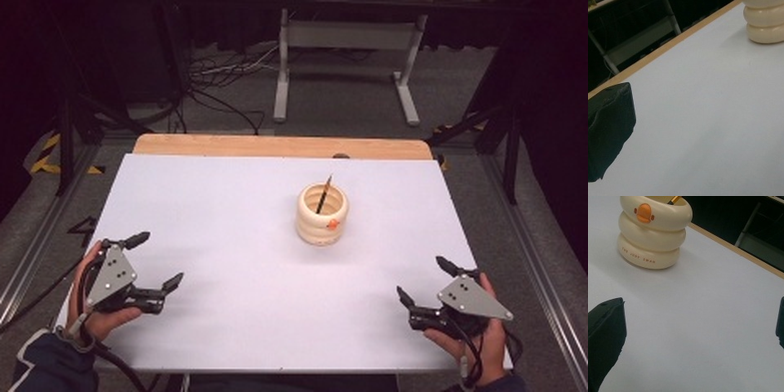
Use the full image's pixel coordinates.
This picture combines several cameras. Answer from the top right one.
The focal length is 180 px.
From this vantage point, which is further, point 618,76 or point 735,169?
point 618,76

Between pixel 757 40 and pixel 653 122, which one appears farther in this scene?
pixel 757 40

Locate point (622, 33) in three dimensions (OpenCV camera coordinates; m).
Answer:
(-0.579, -0.593, 1.724)

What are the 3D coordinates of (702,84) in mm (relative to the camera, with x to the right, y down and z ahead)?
(28, -23, 304)

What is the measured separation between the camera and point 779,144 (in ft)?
0.576

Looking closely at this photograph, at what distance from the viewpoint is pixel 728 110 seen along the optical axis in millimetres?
237

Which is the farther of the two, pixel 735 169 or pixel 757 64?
pixel 757 64

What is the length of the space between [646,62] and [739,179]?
39.2 centimetres

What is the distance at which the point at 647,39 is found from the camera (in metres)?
1.862

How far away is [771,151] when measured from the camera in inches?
6.86

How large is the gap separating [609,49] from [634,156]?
1.674 metres

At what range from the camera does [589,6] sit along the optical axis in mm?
1188

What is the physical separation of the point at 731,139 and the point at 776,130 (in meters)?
0.051

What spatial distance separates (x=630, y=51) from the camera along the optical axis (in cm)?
180.9

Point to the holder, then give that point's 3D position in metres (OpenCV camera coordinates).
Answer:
(773,21), at (0.147, -0.129, 0.287)

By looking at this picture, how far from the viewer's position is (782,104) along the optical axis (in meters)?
0.212

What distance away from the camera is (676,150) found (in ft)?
0.721

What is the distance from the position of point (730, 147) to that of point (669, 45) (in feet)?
1.350
